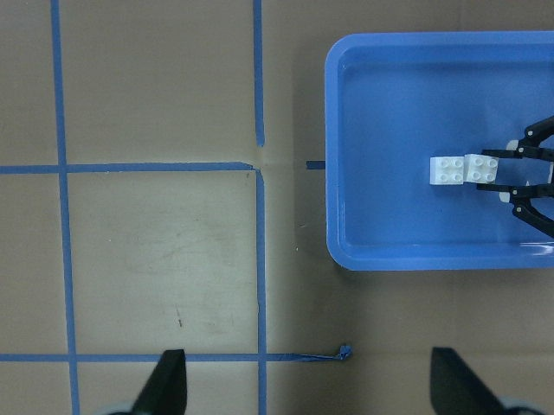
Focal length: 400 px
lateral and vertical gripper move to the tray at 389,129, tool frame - 12 cm right; 12 cm up
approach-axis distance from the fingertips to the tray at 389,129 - 34 cm
